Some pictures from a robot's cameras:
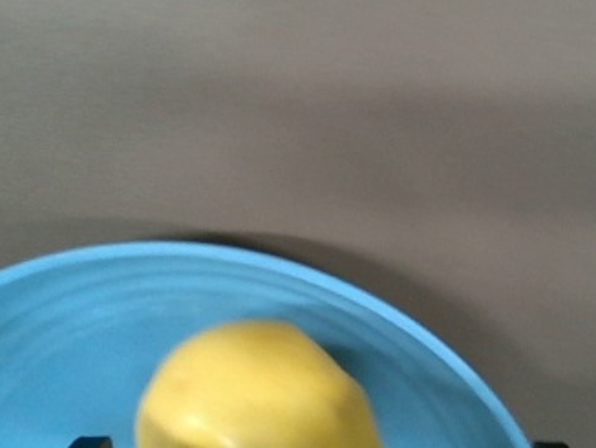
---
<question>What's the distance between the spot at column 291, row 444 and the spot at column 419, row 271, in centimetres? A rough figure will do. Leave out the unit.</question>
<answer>6</answer>
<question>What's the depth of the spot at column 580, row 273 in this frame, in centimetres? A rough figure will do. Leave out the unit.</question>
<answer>18</answer>
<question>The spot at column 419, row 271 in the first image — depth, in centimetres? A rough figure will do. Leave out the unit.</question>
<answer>19</answer>
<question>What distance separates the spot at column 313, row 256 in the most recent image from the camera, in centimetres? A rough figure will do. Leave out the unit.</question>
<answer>19</answer>
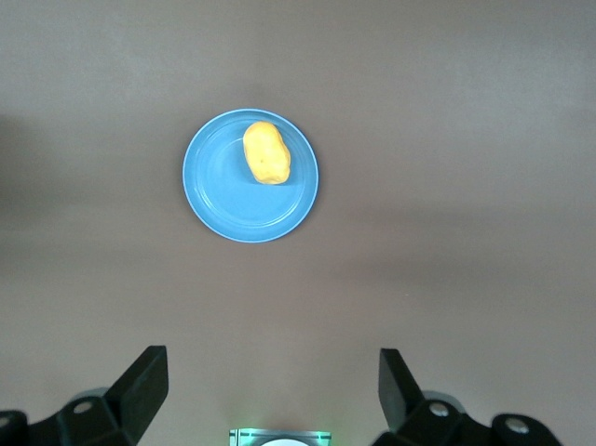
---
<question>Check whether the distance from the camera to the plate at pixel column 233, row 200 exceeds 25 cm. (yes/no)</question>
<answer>Yes</answer>
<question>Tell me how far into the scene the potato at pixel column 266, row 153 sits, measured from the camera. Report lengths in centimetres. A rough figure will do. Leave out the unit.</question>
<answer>49</answer>
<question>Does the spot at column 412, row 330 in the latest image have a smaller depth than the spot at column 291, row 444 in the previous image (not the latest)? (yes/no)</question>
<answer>No</answer>
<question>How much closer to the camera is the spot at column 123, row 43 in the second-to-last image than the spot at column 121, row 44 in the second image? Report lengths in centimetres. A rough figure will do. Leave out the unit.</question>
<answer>32</answer>
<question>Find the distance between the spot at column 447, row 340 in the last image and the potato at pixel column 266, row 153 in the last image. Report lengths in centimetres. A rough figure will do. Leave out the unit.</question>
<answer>45</answer>
